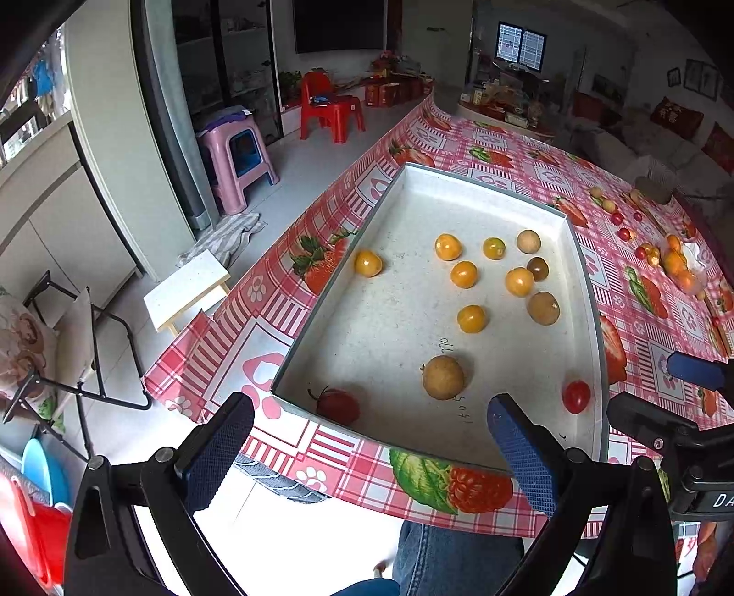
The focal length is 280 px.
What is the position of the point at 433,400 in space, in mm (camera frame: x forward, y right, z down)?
(171, 40, 55)

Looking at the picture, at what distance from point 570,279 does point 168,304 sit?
902 millimetres

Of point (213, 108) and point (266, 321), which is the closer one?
point (266, 321)

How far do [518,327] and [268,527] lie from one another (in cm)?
71.7

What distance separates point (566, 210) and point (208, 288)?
849mm

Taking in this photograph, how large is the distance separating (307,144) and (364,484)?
2111 millimetres

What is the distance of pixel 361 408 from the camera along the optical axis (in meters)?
0.168

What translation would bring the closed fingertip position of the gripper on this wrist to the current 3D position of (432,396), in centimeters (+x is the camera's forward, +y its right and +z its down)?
(3.1, 3.8, 1.5)

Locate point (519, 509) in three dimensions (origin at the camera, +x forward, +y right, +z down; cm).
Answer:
(12.6, 9.3, 12.2)

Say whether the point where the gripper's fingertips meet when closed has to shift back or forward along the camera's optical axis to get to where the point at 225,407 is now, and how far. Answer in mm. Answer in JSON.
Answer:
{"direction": "back", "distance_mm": 44}

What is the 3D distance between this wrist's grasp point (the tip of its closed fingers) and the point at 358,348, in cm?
6.4

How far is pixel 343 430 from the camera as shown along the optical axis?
0.132 meters

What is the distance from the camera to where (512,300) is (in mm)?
221

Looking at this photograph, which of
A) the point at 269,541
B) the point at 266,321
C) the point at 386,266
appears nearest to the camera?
the point at 266,321

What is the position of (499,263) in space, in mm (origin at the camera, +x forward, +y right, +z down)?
(248, 124, -48)

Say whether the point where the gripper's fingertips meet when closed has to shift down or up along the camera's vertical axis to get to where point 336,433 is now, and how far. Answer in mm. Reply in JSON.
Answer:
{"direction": "down", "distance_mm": 38}

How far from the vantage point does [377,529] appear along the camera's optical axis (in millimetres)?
544

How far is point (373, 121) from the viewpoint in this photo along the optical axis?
2.116 meters

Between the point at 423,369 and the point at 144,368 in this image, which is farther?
the point at 144,368

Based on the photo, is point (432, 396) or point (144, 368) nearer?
point (432, 396)

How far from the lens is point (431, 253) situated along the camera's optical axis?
25.1 cm

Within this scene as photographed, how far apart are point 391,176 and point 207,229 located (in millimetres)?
1174

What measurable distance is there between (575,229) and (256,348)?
40.5 cm

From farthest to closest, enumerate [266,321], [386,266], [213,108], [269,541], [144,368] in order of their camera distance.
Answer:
[213,108] → [144,368] → [269,541] → [386,266] → [266,321]

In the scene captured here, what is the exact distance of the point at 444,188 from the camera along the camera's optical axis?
303mm

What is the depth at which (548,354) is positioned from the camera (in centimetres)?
19.2

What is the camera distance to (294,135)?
1806 mm
